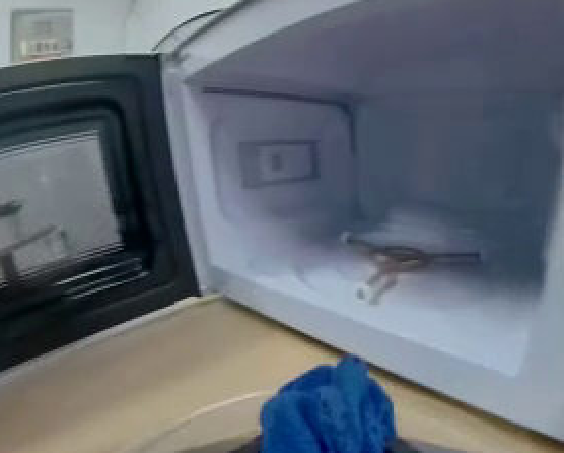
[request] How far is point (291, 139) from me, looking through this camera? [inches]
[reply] 15.6
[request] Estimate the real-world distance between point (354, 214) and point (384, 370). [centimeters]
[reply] 30.2
